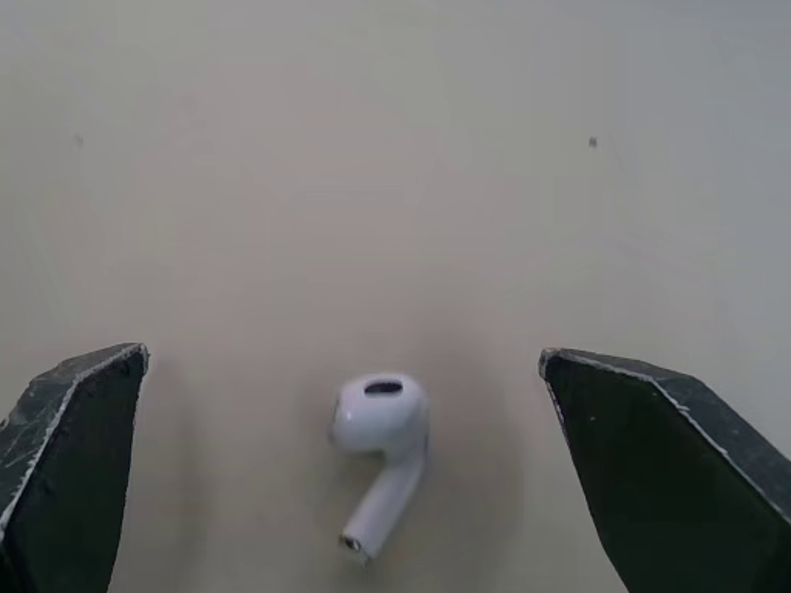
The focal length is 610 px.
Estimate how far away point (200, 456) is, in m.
0.10
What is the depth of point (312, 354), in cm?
11.3
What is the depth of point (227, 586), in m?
0.09
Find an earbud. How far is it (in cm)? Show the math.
Pixel: (379, 416)
Edges: (378, 374), (378, 553)
Apparent span = 553 - 374 = 179 px
True span ~ 3.0 cm
Distance from the camera = focal length * true span / apparent span = 610 * 3.0 / 179 = 10.2 cm
